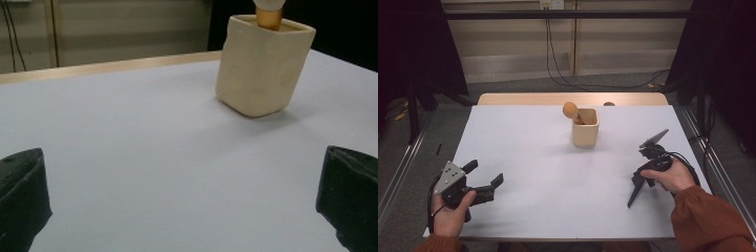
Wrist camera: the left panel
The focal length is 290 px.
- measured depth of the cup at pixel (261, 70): 13.1 in
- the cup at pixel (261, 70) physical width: 3.9 in
